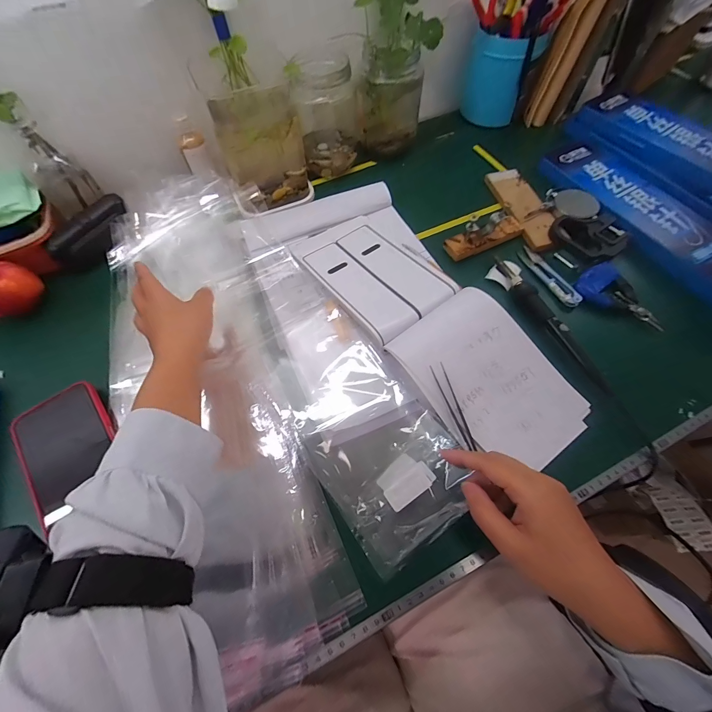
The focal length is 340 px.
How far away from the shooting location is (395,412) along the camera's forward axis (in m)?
0.327

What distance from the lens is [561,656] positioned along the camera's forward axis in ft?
1.021

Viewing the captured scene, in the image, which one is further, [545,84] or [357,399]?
[545,84]

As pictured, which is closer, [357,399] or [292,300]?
[357,399]

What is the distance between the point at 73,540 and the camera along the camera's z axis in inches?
7.37

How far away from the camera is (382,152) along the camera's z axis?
22.27 inches

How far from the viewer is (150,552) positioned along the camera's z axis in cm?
19.2

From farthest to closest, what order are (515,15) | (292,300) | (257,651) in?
1. (515,15)
2. (292,300)
3. (257,651)

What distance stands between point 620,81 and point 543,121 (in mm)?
153

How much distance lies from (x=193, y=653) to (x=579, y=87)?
0.859m

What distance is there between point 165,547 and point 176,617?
3.7 centimetres

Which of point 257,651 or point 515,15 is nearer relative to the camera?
point 257,651

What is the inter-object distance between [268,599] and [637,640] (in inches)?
9.90

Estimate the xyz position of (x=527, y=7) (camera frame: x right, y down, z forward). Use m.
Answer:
(0.242, -0.492, 0.473)

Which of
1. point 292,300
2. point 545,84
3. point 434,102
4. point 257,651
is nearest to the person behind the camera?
point 257,651

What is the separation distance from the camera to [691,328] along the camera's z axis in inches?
15.86

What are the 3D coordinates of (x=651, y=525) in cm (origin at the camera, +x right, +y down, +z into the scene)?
(60.3, 34.6, 68.4)

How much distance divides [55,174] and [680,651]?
0.714m

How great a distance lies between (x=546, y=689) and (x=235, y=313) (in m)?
0.490

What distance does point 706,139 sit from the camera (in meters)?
0.484

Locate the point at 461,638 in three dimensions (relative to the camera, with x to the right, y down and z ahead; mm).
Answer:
(104, 277, 330)

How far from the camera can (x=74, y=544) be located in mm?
185

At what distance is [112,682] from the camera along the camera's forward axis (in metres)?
0.151
